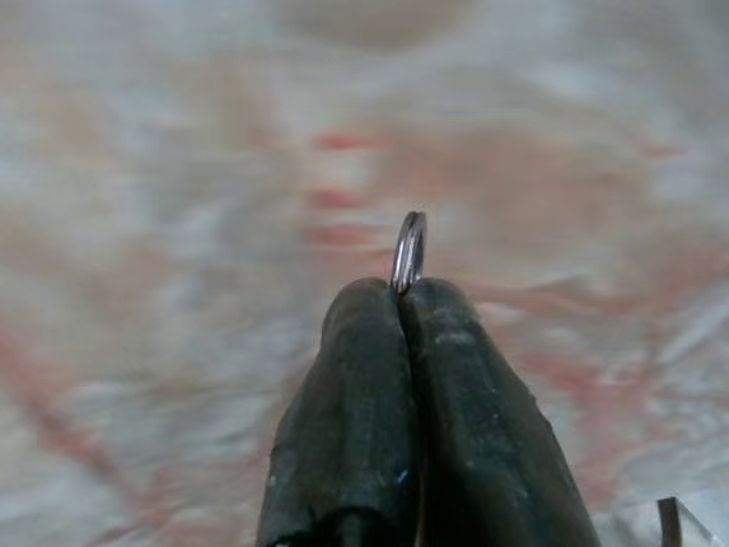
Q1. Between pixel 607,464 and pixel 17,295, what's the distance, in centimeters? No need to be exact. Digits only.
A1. 47

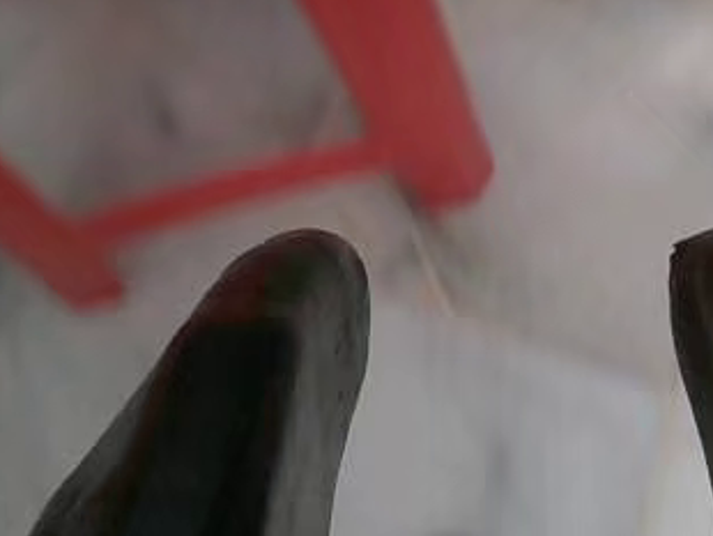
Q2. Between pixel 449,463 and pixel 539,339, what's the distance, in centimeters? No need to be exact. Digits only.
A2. 11

